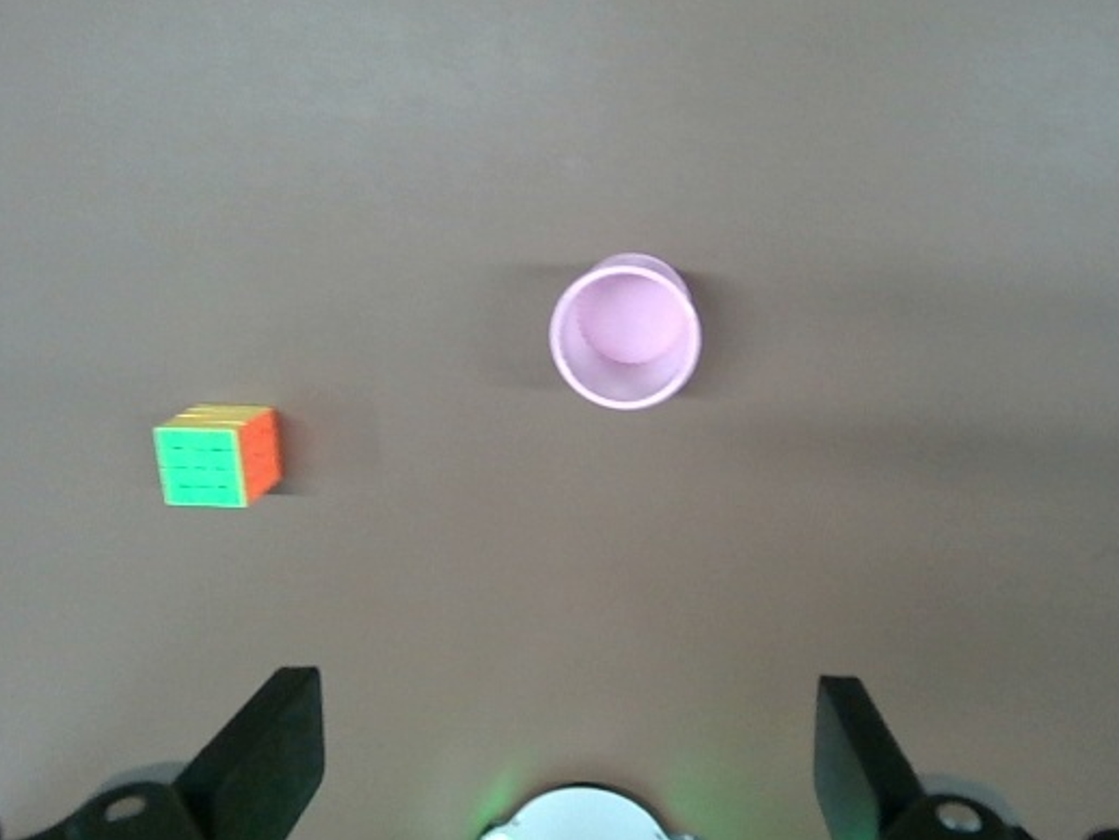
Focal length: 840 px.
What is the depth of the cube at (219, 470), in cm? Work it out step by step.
Physical size ~ 7.9 cm
Edge pixels: (219, 404), (219, 508)
Size in the image = 508 - 404 = 104 px
Distance from the camera = focal length * physical size / size in the image = 840 * 7.9 / 104 = 63.8 cm
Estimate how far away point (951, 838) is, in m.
0.100
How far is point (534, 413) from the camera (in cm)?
63.4
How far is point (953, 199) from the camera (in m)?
0.572
